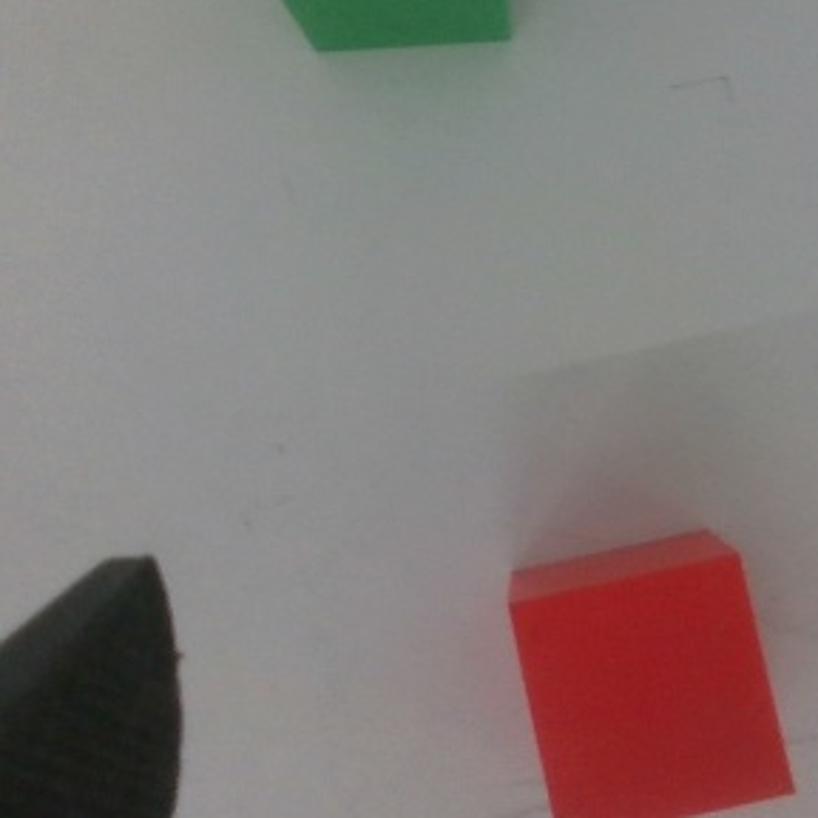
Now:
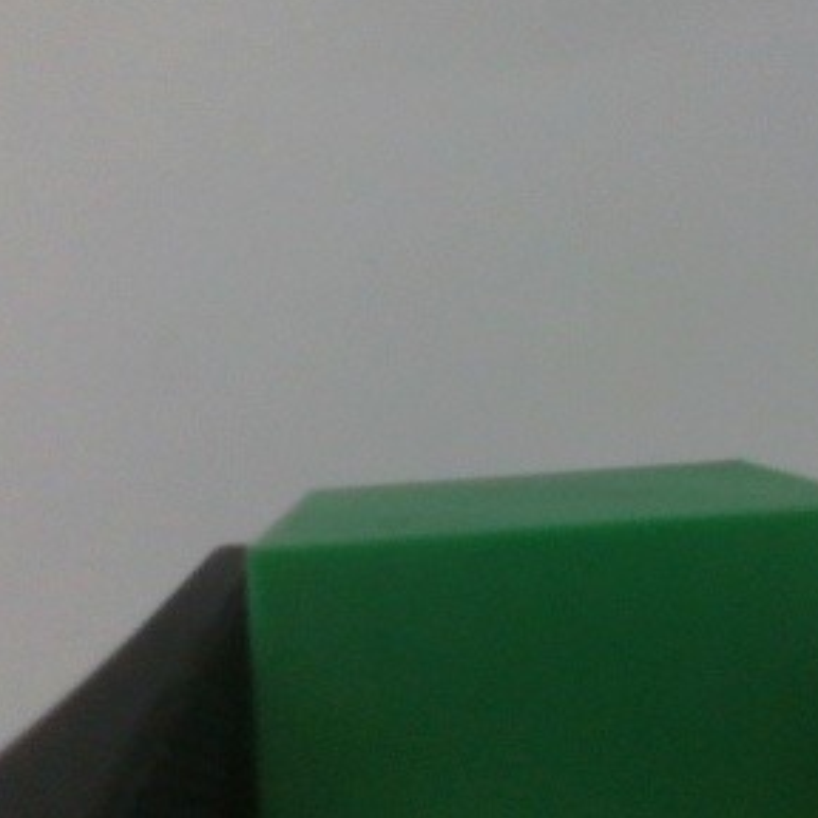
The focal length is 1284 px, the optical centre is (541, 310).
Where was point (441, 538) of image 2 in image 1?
moved
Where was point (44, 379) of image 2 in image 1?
out of view
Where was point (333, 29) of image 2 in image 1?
out of view
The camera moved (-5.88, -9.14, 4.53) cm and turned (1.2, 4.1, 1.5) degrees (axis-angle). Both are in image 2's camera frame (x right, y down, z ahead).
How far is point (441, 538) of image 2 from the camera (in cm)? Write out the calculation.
Match in image 1: it moved, so can't triangulate
Estimated depth ~ 9.8 cm
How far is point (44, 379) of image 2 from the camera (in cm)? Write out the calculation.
Match in image 1: out of view, so can't triangulate
Estimated depth ~ 26.5 cm
